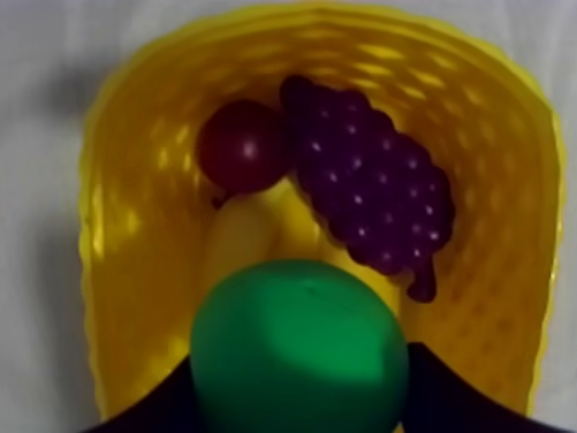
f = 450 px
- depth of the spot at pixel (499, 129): 19.0 centimeters
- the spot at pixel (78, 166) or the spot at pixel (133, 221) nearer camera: the spot at pixel (133, 221)
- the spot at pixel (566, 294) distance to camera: 28.1 centimeters
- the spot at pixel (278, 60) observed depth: 21.2 centimeters
